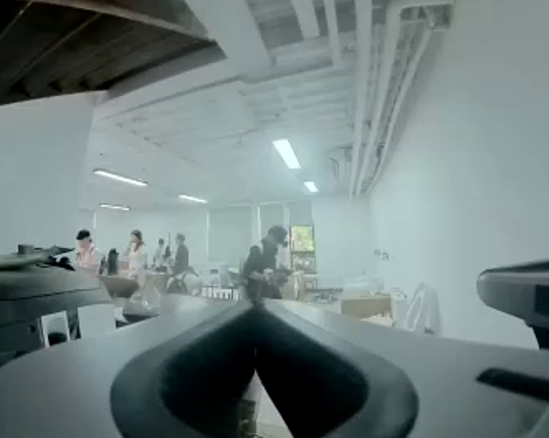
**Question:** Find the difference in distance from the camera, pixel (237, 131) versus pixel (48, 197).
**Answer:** 5.7 feet

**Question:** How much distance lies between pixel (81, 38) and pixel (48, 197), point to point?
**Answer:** 4.3 feet

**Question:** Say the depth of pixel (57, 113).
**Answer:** 4.8 feet

